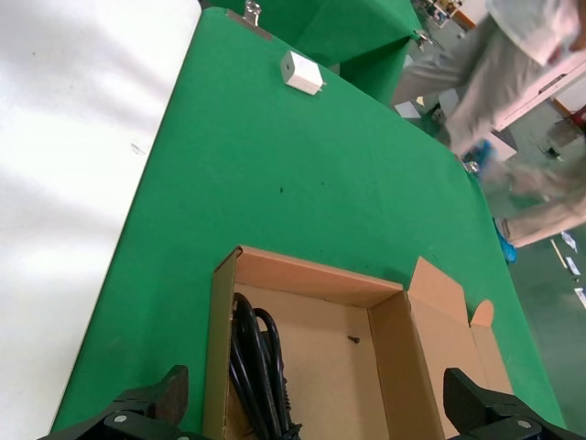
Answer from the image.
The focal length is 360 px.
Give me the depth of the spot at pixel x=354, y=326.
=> 35.0 cm
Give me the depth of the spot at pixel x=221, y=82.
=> 43.8 cm
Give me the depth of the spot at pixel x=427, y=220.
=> 55.2 cm
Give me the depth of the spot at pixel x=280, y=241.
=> 36.4 cm
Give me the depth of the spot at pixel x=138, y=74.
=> 37.0 cm
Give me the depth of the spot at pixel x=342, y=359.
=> 32.4 cm
